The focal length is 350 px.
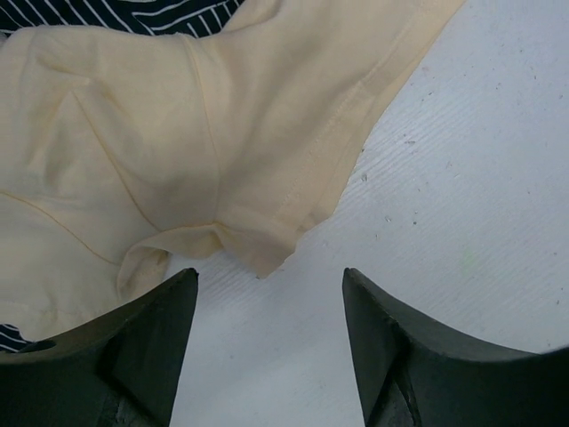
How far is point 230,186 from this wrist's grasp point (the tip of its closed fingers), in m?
0.042

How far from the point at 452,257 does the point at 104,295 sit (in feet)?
0.677

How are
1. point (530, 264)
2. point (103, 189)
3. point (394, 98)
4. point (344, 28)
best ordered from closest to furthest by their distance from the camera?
1. point (103, 189)
2. point (344, 28)
3. point (394, 98)
4. point (530, 264)

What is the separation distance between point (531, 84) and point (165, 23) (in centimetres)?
20.7

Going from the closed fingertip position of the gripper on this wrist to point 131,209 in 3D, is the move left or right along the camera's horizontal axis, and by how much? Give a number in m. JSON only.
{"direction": "left", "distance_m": 0.056}

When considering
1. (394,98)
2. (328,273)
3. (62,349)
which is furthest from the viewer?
(328,273)

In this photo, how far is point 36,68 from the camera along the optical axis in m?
0.117

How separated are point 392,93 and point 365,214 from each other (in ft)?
0.228

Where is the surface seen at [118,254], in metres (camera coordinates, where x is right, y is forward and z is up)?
(-0.076, 0.152, -0.017)

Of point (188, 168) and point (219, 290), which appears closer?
point (188, 168)

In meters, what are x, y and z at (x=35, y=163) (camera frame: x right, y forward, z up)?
(-0.090, 0.121, 0.019)

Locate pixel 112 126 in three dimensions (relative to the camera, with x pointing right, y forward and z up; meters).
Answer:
(-0.065, 0.125, 0.033)

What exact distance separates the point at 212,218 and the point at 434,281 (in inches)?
6.05

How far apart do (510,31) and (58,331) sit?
0.296m

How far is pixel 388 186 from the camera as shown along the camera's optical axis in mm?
205

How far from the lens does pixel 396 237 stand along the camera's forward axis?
214 mm

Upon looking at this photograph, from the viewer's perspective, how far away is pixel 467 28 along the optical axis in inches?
7.48

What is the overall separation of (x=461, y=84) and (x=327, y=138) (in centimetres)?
9.1

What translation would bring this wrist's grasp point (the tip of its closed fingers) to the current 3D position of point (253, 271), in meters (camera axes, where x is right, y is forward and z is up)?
(-0.013, 0.054, -0.008)

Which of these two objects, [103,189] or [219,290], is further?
[219,290]

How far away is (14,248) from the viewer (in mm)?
161

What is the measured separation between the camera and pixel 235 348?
21.4 cm

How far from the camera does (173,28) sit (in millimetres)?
156

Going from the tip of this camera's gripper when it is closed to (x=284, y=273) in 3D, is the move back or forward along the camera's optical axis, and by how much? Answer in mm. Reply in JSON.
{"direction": "forward", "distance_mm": 59}

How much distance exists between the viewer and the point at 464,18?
188mm

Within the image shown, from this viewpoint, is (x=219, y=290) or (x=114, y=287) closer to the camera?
(x=114, y=287)

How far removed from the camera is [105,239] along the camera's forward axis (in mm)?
147
